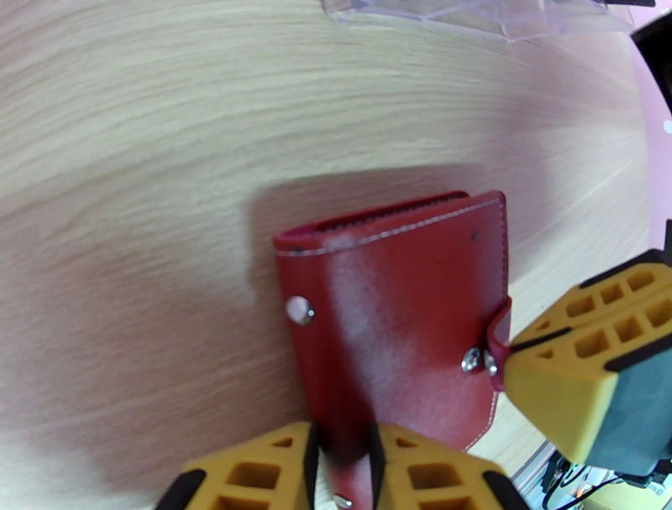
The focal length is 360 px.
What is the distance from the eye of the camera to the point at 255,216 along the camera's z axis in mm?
81

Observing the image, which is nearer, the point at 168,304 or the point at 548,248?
the point at 168,304

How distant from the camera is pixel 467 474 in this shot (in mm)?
61

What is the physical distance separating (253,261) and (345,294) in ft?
0.078

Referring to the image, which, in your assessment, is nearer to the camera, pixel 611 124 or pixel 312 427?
pixel 312 427

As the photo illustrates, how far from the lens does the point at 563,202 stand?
16.0 centimetres

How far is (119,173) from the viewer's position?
63 millimetres

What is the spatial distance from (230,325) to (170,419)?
3.1cm

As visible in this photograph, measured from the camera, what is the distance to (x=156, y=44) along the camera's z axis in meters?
0.060

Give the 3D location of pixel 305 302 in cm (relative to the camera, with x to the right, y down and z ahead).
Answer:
(-0.7, 0.9, 7.6)

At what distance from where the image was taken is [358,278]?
78 mm

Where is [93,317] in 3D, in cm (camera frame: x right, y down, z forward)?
(-5.5, 1.3, 6.4)

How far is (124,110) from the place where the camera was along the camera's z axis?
0.061m

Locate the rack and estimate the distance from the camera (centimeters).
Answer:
(471, 13), 10.6 centimeters

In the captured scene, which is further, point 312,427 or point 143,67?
point 312,427

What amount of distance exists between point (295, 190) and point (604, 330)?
0.301 feet

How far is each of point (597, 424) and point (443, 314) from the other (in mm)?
57

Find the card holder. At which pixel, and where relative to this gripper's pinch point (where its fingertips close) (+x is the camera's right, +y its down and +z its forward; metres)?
(396, 320), offset (0.012, -0.034, -0.004)

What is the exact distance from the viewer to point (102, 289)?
0.065 m
